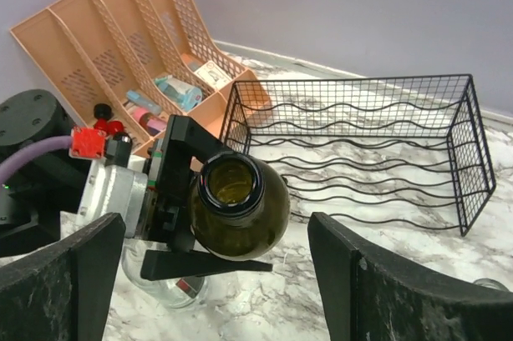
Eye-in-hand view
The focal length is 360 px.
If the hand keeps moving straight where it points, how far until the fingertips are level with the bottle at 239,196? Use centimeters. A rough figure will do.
4

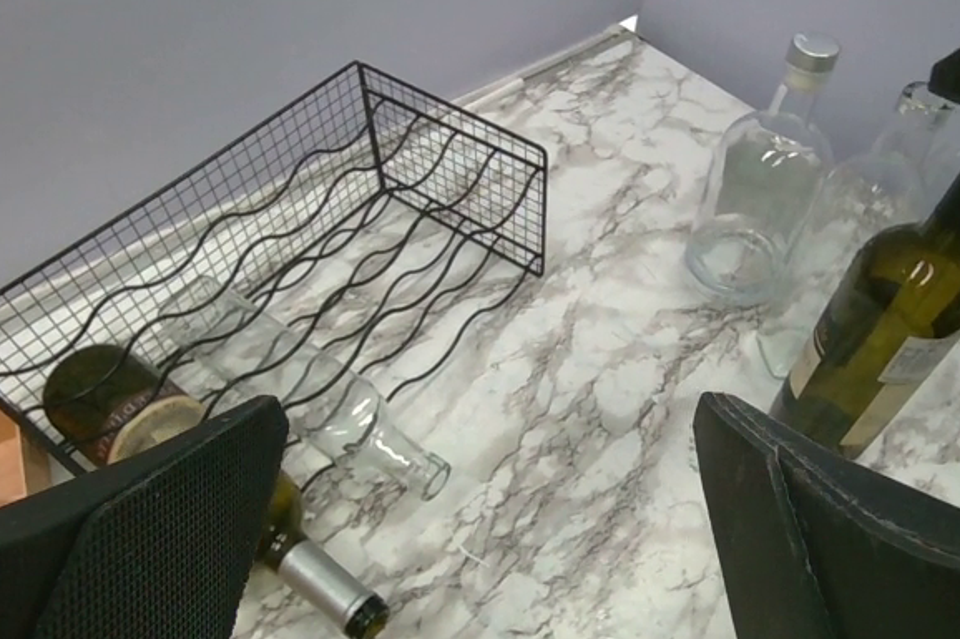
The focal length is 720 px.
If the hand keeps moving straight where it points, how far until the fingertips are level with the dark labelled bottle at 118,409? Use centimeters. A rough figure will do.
18

